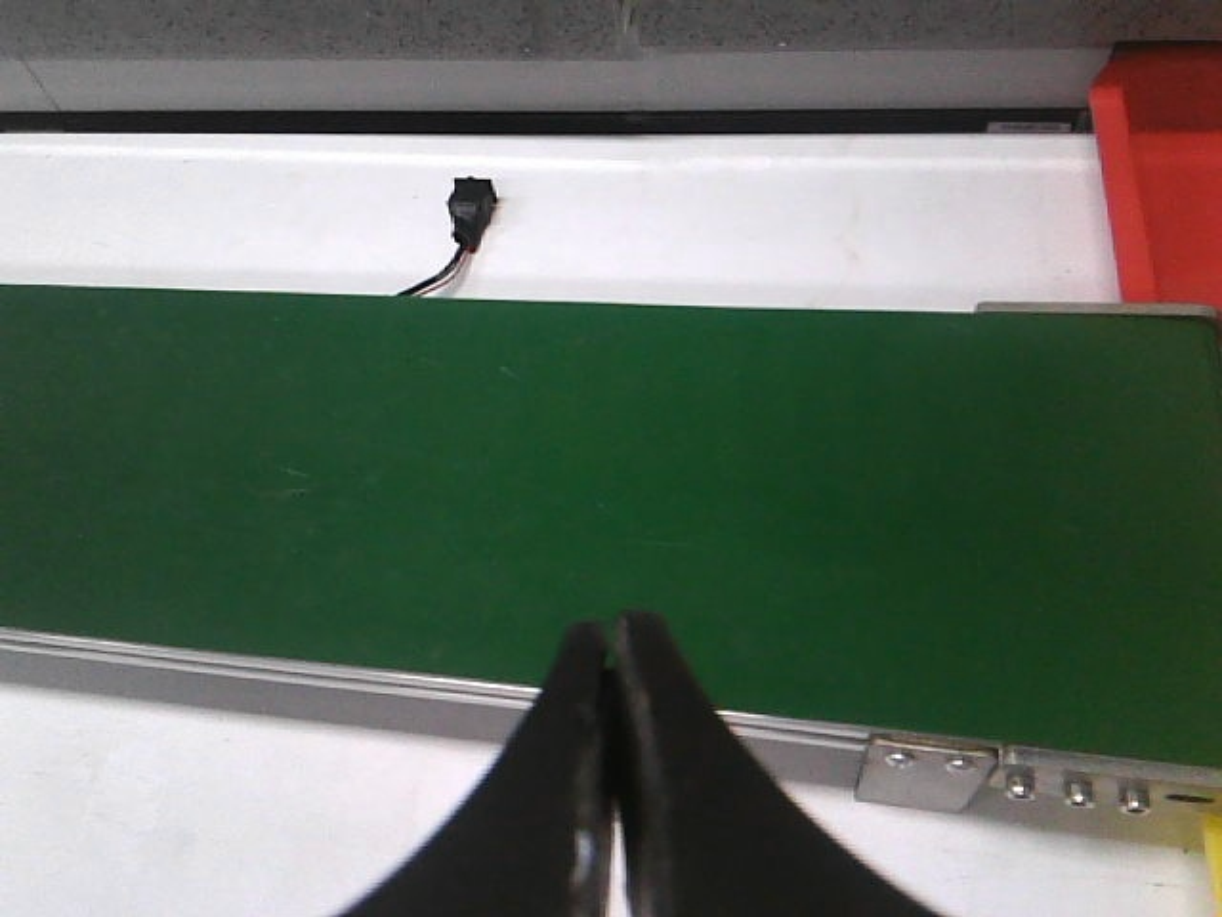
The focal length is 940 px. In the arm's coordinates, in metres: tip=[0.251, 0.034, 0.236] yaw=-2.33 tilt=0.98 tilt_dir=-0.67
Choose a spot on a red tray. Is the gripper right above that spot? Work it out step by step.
Red tray: pixel (1159, 172)
Spot straight below the gripper: (713, 908)
Gap right in the picture ≈ 0.224 m
Gap up in the picture ≈ 0.309 m
Picture right, in the arm's axes = (cos(yaw), sin(yaw)) = (cos(-2.33), sin(-2.33)) = (-0.688, -0.725)
Picture up, in the arm's axes = (-sin(yaw), cos(yaw)) = (0.725, -0.688)
Move = gap right * picture right + gap up * picture up = 0.224 * (-0.688, -0.725) + 0.309 * (0.725, -0.688) = (0.070, -0.375) m
Target = tip + move = (0.251, 0.034) + (0.070, -0.375) = (0.321, -0.341) m
Distance to move = sqrt(0.070^2 + (-0.375)^2) = 0.381 m
Lined up (within 0.02 m)? 0.381 >= 0.02, so no
